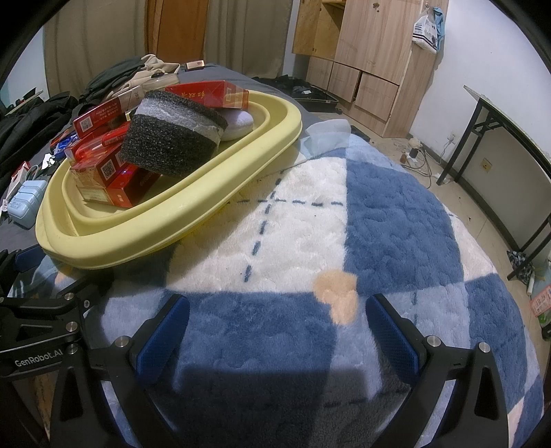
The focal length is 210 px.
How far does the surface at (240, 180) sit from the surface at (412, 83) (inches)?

~67.2 inches

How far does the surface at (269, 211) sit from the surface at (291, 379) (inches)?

~4.3 inches

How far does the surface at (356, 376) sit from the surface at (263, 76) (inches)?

~83.9 inches

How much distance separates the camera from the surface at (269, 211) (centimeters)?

~15.0 centimeters

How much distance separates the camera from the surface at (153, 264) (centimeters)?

~11.6 centimeters

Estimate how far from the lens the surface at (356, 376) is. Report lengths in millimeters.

~85 millimeters

